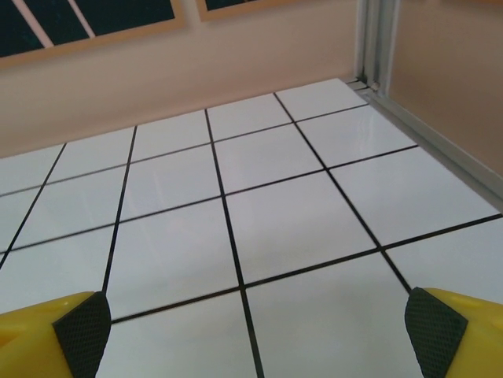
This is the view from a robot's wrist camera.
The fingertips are 3.9 inches off the countertop.
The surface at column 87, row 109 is 1.1 inches above the countertop.
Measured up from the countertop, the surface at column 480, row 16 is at 3.6 inches.
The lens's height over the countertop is 7.2 inches.
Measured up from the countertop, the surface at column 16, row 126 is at 1.1 inches.
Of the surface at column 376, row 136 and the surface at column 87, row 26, the surface at column 87, row 26 is higher.
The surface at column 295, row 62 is 1.1 inches above the countertop.
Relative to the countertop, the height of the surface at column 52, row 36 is 4.9 inches.
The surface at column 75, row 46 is 4.2 inches above the countertop.
